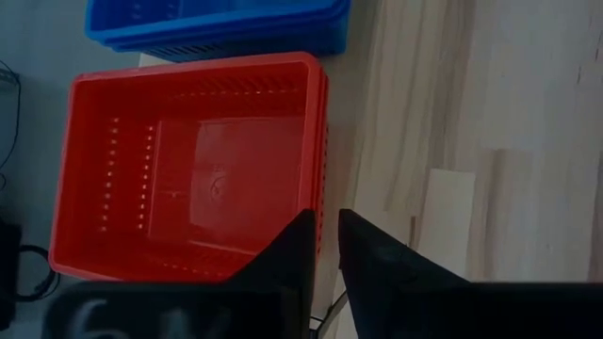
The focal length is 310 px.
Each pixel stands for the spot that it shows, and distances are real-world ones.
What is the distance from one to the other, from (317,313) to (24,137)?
89.88 inches

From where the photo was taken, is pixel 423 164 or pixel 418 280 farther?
pixel 423 164

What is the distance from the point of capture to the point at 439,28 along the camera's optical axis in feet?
1.036

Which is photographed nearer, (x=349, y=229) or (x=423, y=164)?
(x=349, y=229)

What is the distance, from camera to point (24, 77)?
6.134 feet

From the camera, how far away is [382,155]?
324 mm

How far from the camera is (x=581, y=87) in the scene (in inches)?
10.70

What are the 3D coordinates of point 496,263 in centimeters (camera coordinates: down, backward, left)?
(8.4, -28.2, -18.0)

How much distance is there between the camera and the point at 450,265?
29.4 centimetres

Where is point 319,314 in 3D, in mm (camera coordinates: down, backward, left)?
(155, -330, -18)

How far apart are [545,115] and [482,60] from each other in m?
0.077

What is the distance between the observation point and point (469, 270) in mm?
288

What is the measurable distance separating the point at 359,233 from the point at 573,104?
306mm

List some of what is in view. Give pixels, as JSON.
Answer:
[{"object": "top red basket", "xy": [188, 161]}]

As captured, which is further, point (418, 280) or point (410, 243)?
point (410, 243)

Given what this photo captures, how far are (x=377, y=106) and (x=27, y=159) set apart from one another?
2.251 meters

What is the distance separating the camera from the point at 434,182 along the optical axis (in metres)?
0.305

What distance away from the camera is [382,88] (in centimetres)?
33.0
